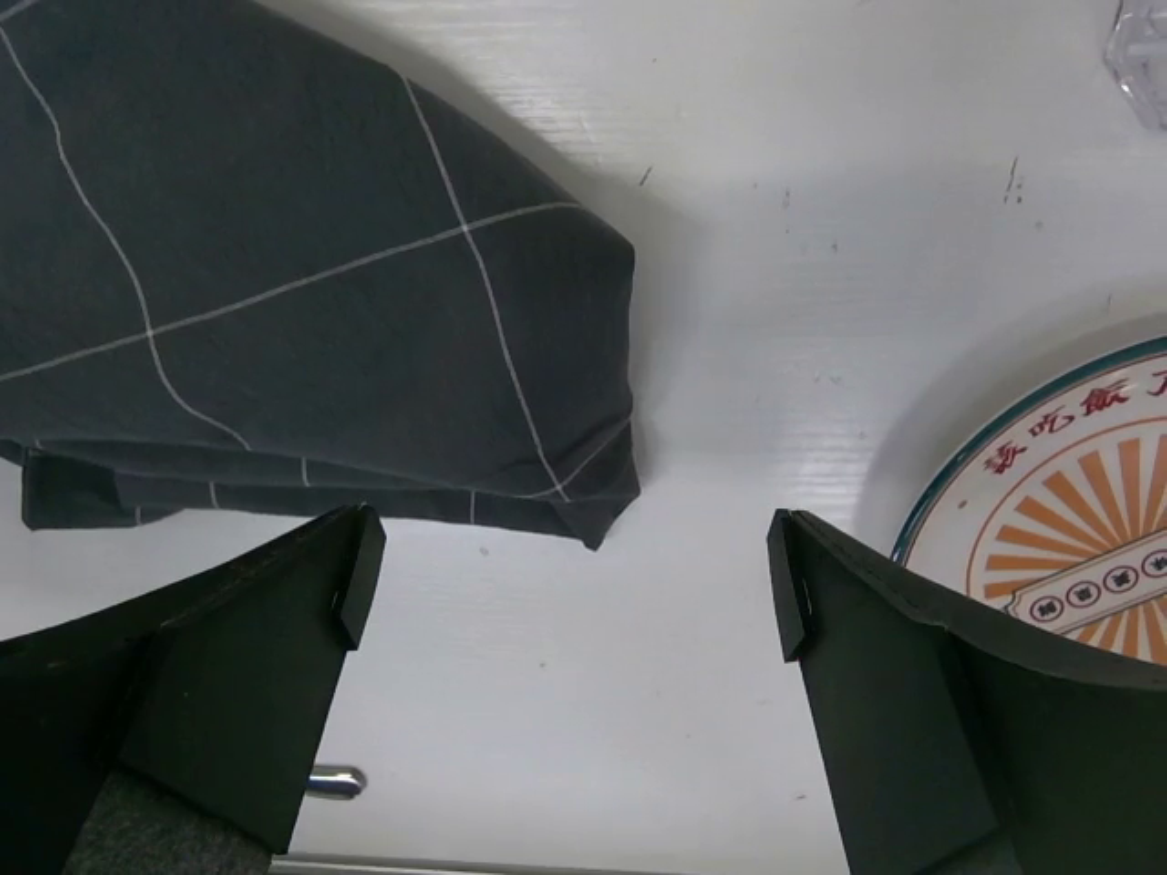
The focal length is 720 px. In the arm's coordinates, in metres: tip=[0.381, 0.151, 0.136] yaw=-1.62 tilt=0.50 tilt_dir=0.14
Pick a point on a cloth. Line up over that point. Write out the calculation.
Cloth: at (294, 292)
Going straight down, the gripper lands at: (611, 392)
Gap right in the picture ≈ -0.089 m
Gap up in the picture ≈ 0.035 m
Picture right, in the arm's axes = (cos(yaw), sin(yaw)) = (cos(-1.62), sin(-1.62)) = (-0.049, -0.999)
Picture up, in the arm's axes = (-sin(yaw), cos(yaw)) = (0.999, -0.049)
Move = gap right × picture right + gap up × picture up = -0.089 × (-0.049, -0.999) + 0.035 × (0.999, -0.049) = (0.039, 0.087) m
Target = tip + move = (0.381, 0.151) + (0.039, 0.087) = (0.420, 0.238) m
Length of the move = √(0.039² + 0.087²) = 0.095 m
Lined up before moving (within 0.02 m)? 0.095 ≥ 0.02, so no
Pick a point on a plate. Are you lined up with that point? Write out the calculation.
Plate: at (1040, 520)
Going straight down, the gripper lands at: (611, 392)
Gap right in the picture ≈ 0.160 m
Gap up in the picture ≈ -0.055 m
Picture right, in the arm's axes = (cos(yaw), sin(yaw)) = (cos(-1.62), sin(-1.62)) = (-0.049, -0.999)
Picture up, in the arm's axes = (-sin(yaw), cos(yaw)) = (0.999, -0.049)
Move = gap right × picture right + gap up × picture up = 0.160 × (-0.049, -0.999) + (-0.055) × (0.999, -0.049) = (-0.063, -0.157) m
Target = tip + move = (0.381, 0.151) + (-0.063, -0.157) = (0.318, -0.006) m
Length of the move = √((-0.063)² + (-0.157)²) = 0.169 m
Lined up (within 0.02 m)? 0.169 ≥ 0.02, so no
